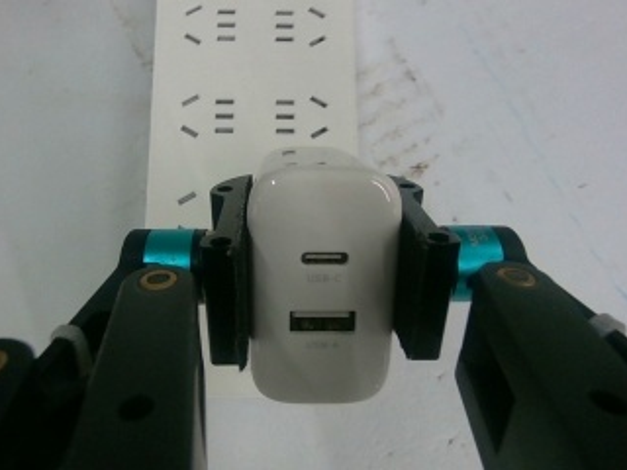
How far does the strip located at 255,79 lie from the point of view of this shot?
17.9 cm.

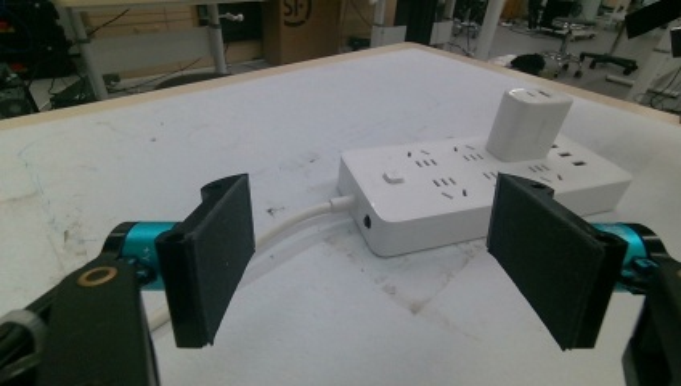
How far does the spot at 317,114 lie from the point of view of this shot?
38.7 cm.

